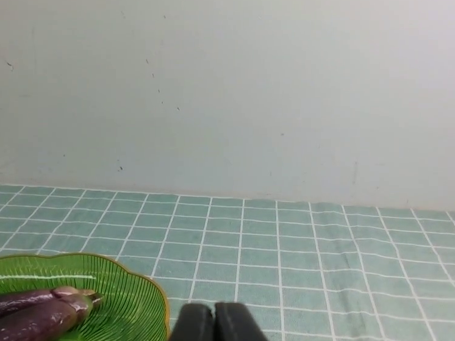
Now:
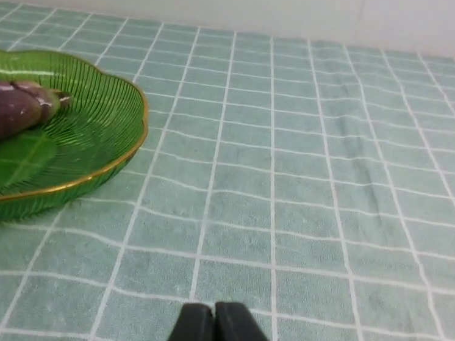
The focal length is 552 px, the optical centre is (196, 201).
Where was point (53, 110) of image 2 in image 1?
[87, 312]
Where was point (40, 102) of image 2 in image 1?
[76, 308]
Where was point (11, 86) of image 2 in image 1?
[50, 294]
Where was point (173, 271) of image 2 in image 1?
out of view
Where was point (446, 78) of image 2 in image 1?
[439, 235]
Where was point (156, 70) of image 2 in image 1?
[175, 251]
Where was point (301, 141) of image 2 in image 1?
[308, 321]
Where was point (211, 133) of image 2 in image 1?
hidden
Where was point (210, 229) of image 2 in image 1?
out of view
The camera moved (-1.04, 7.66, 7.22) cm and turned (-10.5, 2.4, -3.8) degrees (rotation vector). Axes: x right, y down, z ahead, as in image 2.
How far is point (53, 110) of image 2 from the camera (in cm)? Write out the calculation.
Same point in image 1: (87, 312)
Lens distortion: small
Corrected for the turn = (87, 312) rotated by (10.5, -2.4, 3.8) degrees = (61, 202)
Disparity in y = 202 - 110 = 92 px
Pixels from centre = 202 - 201 = 1 px
Depth = (focal length * move down - pixels from centre * move ahead) / disparity = (552 * 7.66 - 1 * 7.22) / 92 = (4228.32 - 7.22) / 92 = 4221.1 / 92 = 45.9 cm
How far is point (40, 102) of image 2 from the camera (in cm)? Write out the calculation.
Same point in image 1: (76, 308)
Lens distortion: small
Corrected for the turn = (76, 308) rotated by (10.5, -2.4, 3.8) degrees = (50, 197)
Disparity in y = 197 - 102 = 95 px
Pixels from centre = 197 - 201 = -4 px
Depth = (focal length * move down - pixels from centre * move ahead) / disparity = (552 * 7.66 - (-4) * 7.22) / 95 = (4228.32 - (-28.88)) / 95 = 4257.2 / 95 = 44.8 cm
